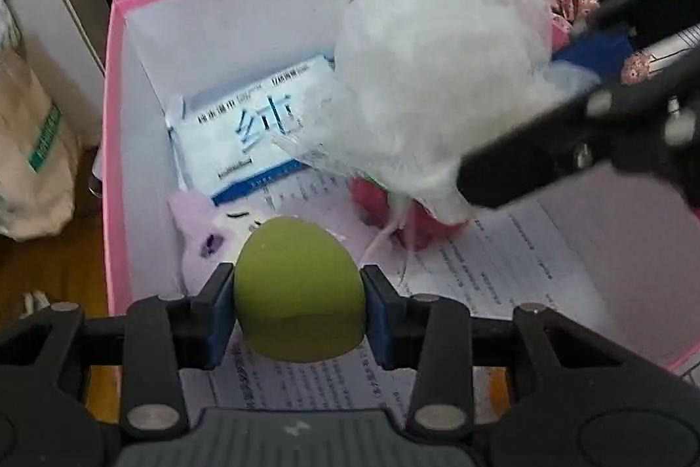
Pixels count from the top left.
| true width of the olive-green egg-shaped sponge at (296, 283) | 4 centimeters. |
